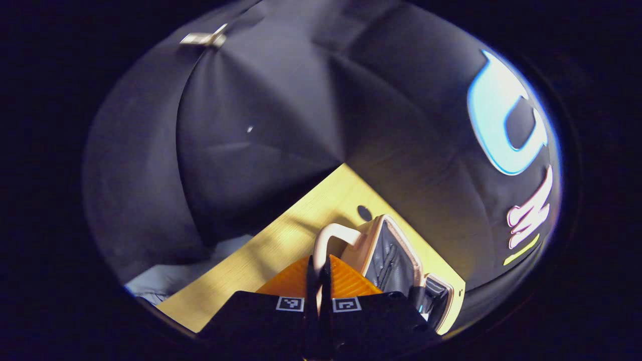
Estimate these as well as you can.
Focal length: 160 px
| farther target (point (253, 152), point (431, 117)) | Point (253, 152) |
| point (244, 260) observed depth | 19.8 centimetres |
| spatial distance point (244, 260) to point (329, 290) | 18.2 centimetres |
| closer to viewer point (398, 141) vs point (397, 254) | Point (397, 254) |
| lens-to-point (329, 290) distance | 7.7 centimetres |
